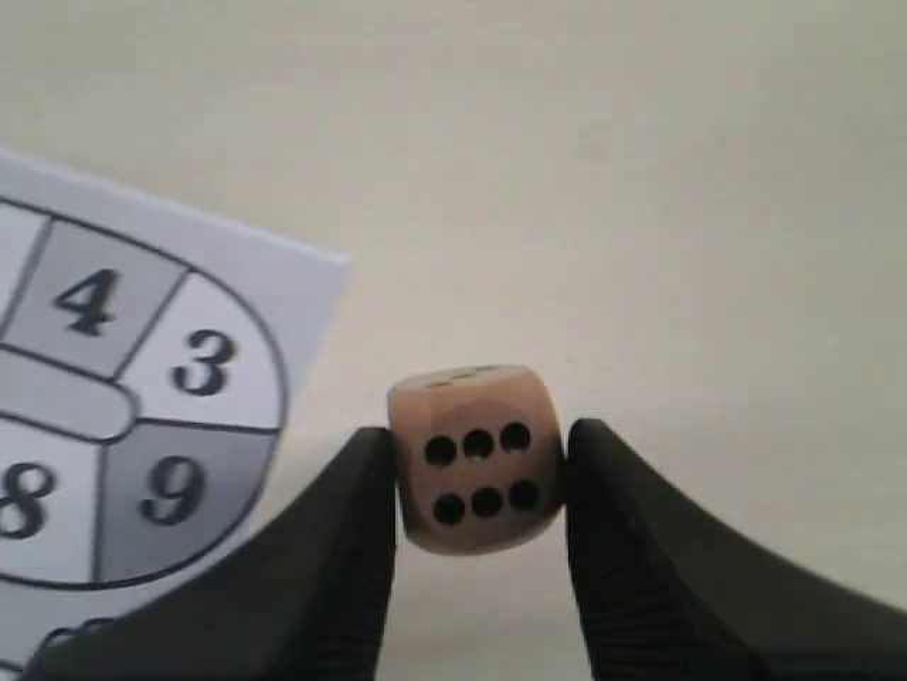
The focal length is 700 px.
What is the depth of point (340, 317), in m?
0.254
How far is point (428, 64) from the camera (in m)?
0.281
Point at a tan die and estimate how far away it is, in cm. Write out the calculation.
Pixel: (476, 433)
Edge pixels: (400, 470), (561, 447)
Size in the image = sqrt((561 - 400)**2 + (470 - 447)**2) = 163 px
Real size ~ 2.7 cm
Distance from the camera = focal length * real size / size in the image = 700 * 2.7 / 163 = 11.6 cm
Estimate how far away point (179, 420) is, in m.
0.239
